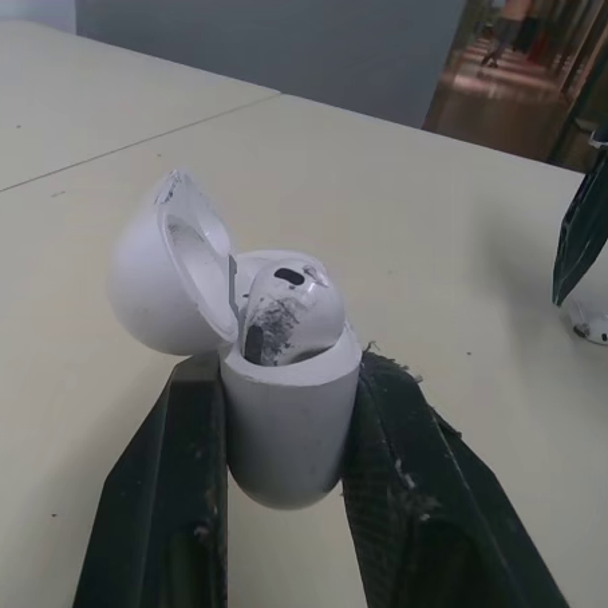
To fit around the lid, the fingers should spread 1.8 centimetres.
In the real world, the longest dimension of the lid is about 2.6 centimetres.
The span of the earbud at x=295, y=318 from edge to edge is 1.4 centimetres.
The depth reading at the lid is 6.9 centimetres.
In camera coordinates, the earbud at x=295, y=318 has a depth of 7.1 centimetres.
